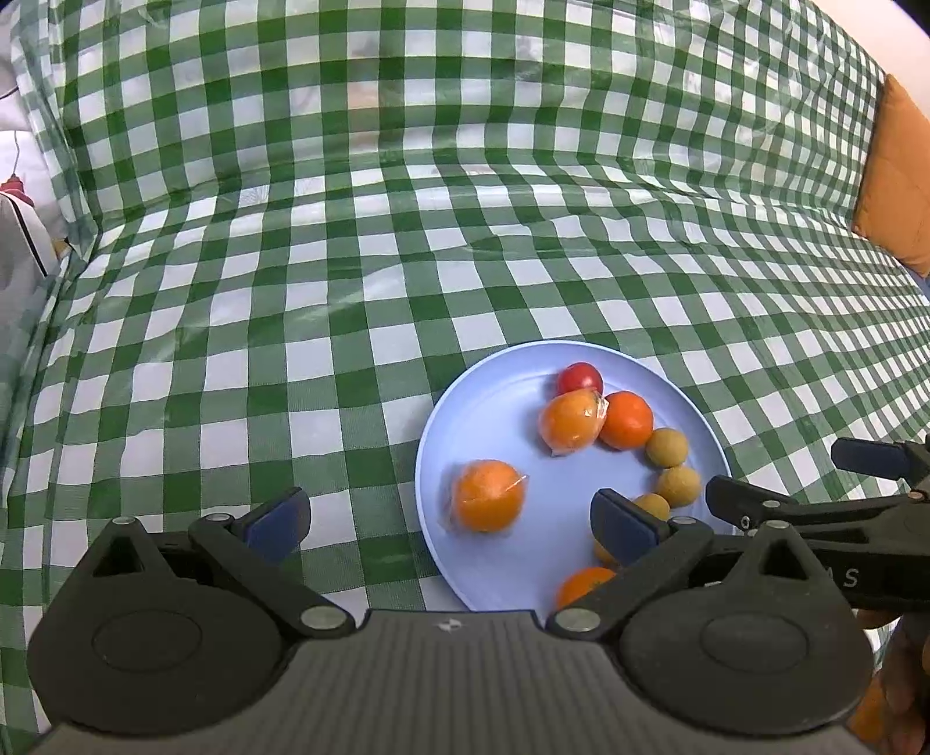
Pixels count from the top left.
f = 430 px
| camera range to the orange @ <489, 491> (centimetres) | 21 |
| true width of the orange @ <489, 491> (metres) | 0.04 |
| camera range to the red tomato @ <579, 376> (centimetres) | 26 |
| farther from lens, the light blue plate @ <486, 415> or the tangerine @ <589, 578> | light blue plate |
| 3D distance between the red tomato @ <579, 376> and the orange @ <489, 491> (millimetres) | 102 |
